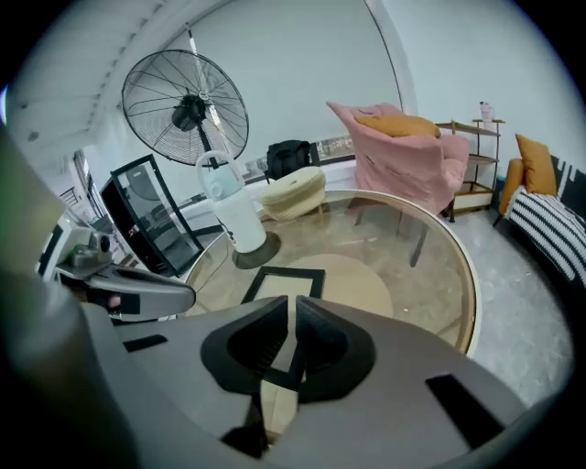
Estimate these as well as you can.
Of pixel [384, 179] and pixel [298, 162], which has the smaller depth?
=> Closer: pixel [384, 179]
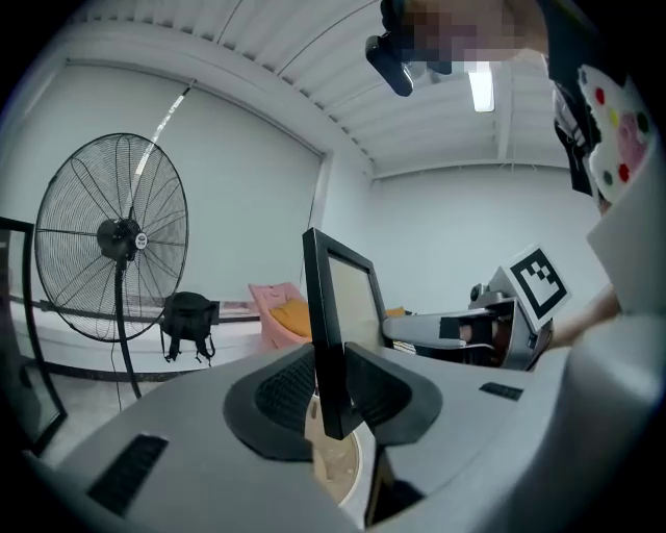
Of pixel [348, 195] and pixel [273, 134], which has the smaller depth?
=> Closer: pixel [273, 134]
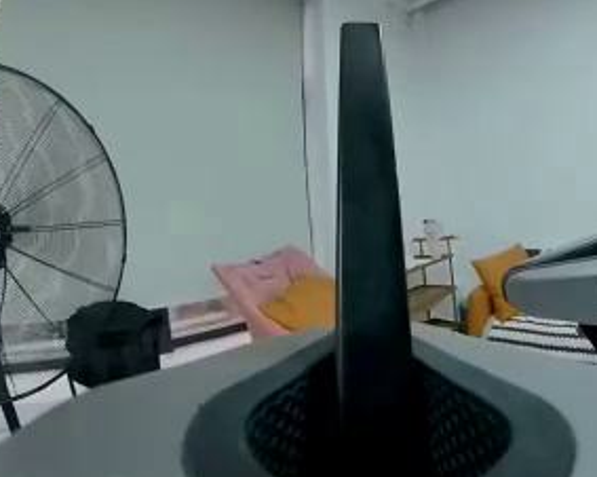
Of pixel [212, 294] and pixel [452, 298], which has the smaller depth?
=> Closer: pixel [212, 294]
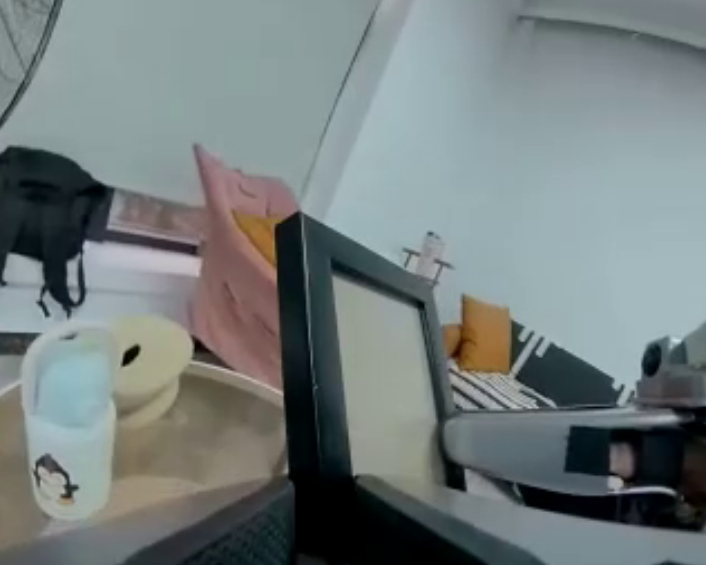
Of pixel [86, 403] and pixel [459, 262], which has the smaller depth?
=> Closer: pixel [86, 403]
